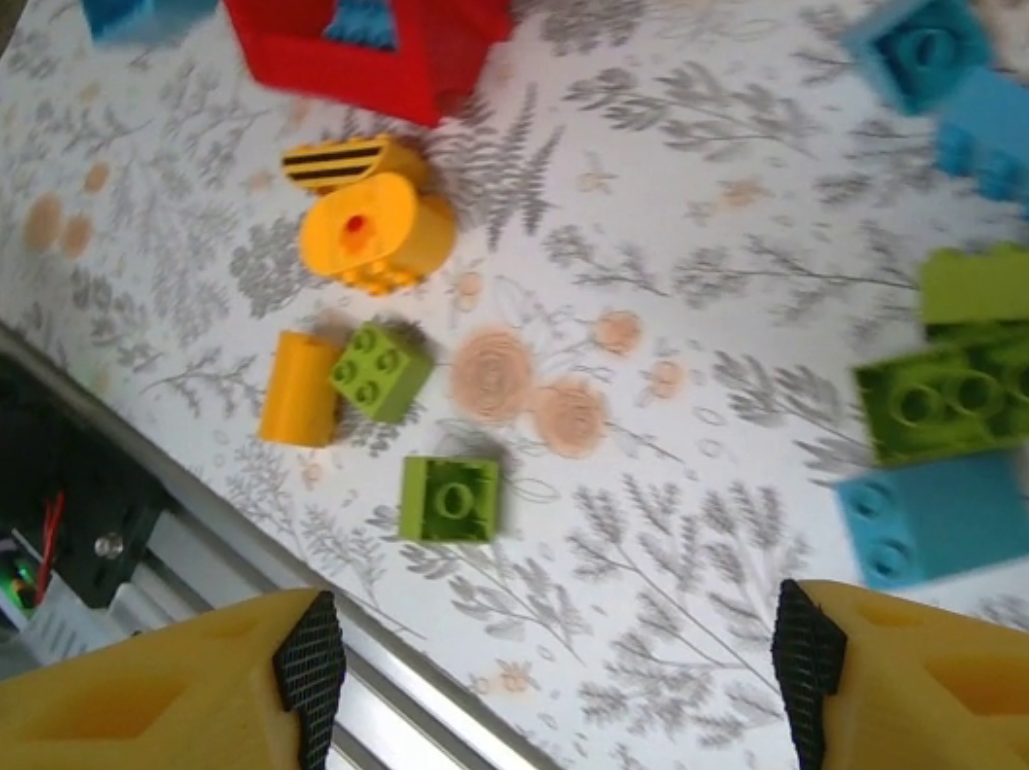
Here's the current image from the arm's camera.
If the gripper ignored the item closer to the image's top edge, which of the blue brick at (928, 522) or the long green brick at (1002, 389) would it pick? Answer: the blue brick
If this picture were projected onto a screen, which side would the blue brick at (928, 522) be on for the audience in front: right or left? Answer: right
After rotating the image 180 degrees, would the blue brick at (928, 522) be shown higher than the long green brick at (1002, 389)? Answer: yes
